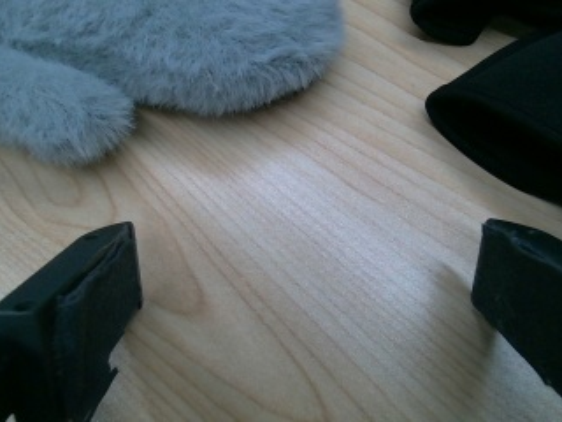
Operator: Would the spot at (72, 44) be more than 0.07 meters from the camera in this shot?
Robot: yes
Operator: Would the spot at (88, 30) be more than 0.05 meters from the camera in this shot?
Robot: yes
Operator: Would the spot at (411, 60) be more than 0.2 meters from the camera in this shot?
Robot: no
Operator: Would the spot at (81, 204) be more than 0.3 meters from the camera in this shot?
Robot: no
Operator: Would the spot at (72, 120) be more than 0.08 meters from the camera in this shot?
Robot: yes
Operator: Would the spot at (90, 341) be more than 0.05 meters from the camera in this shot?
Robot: yes
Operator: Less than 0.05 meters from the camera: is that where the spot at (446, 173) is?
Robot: no
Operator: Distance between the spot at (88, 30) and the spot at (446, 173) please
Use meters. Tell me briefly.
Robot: roughly 0.123 meters
